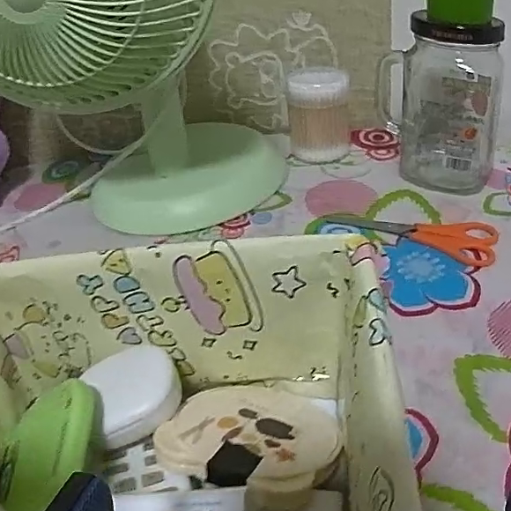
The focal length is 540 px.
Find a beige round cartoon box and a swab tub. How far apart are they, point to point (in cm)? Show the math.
Beige round cartoon box: at (251, 435), depth ≈ 22.5 cm
Swab tub: at (317, 114), depth ≈ 44.3 cm
Gap across the image ≈ 23.4 cm
Depth gap = 44.3 − 22.5 = 21.8 cm
Total distance = √(gap across the image² + depth gap²) = √(23.4² + 21.8²) = 32.0 cm
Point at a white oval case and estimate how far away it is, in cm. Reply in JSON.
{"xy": [137, 391], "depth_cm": 22.0}
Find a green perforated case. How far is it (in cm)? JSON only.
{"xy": [53, 444], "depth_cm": 19.9}
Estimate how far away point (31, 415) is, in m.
0.23
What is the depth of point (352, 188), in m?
0.44
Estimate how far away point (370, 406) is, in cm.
16.7
